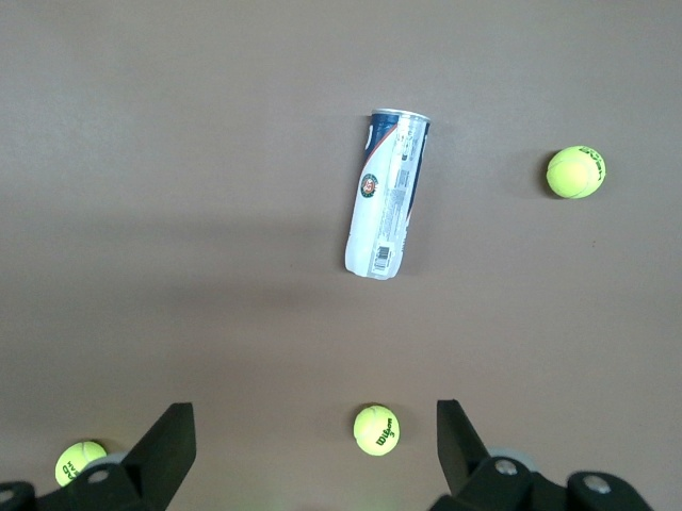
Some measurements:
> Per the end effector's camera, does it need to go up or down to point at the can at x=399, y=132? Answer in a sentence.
To point straight at the can at x=399, y=132, the robot's hand shifts in its camera picture up.
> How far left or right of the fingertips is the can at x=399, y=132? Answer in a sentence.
The off-center distance of the can at x=399, y=132 from the gripper centerline is 8.1 cm to the right.
